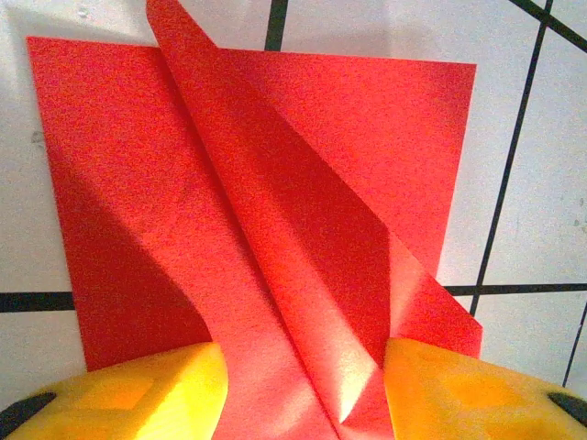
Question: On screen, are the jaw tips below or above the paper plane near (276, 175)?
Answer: below

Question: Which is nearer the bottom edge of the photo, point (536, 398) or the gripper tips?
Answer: point (536, 398)

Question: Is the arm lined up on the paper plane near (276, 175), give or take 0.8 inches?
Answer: no

